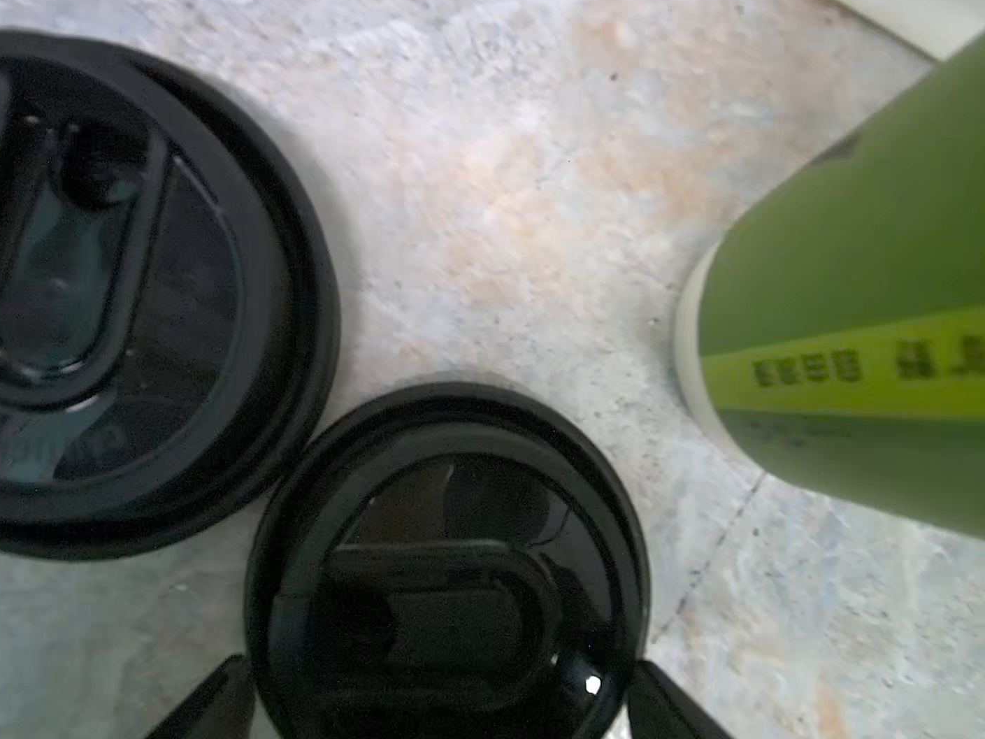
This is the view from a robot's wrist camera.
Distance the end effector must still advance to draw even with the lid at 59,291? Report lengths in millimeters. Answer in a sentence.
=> The gripper's remaining advance to be level with the lid at 59,291 is 19 mm.
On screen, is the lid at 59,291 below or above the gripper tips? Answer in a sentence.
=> In the 2D image, the lid at 59,291 is above the gripper tips.
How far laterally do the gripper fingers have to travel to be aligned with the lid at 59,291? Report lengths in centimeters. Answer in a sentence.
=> Compared with the fingertips, the lid at 59,291 sits off to the side by 6 cm left.
